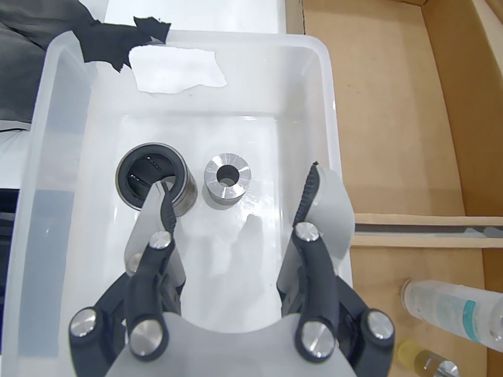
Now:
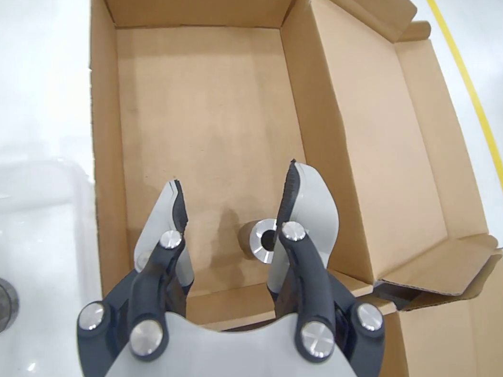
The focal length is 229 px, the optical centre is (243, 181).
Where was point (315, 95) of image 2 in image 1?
[467, 57]
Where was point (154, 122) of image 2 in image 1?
hidden
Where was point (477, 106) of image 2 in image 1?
out of view
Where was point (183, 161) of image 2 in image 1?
[341, 99]
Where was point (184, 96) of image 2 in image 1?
[343, 47]
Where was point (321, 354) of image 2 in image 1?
on the gripper
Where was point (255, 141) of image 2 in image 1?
[402, 93]
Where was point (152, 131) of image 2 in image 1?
hidden
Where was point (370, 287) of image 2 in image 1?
out of view
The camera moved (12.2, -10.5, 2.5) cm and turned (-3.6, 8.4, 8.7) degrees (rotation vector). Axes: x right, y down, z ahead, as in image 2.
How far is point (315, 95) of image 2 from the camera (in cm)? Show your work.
Same point in image 1: (467, 57)
Lens distortion: too large to triangulate
Depth ~ 24.1 cm
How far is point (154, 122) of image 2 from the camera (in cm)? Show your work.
Same point in image 1: hidden, so can't triangulate
Depth ~ 24.3 cm
